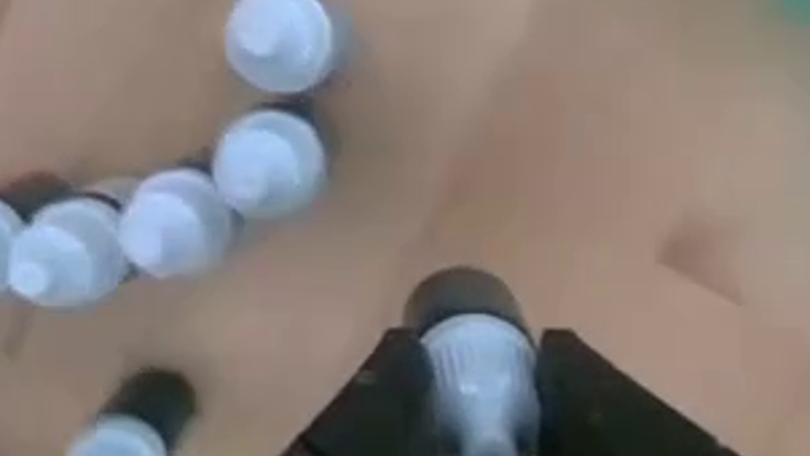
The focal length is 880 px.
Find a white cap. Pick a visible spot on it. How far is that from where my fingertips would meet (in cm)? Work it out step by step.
Where the fingertips would meet: pixel (477, 402), depth ≈ 10.9 cm
White cap: pixel (285, 36), depth ≈ 13.5 cm
Forward = object depth - fingertip depth = 13.5 - 10.9 = 2.6 cm
Right of the fingertips ≈ -2.7 cm
Down from the fingertips ≈ -5.2 cm
Straight-line distance = √(forward² + right² + down²) = √(2.6² + (-2.7)² + (-5.2)²) = 6.4 cm
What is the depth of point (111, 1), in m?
0.171
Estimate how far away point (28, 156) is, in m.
0.179
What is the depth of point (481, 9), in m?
0.169
